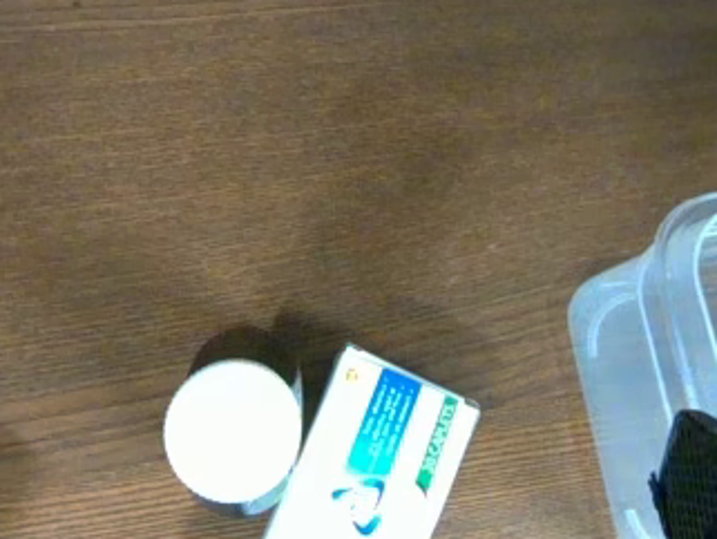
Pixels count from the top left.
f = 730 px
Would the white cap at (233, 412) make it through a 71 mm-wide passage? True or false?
True.
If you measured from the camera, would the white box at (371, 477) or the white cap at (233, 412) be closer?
The white cap.
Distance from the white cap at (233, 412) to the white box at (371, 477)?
9.3 cm.
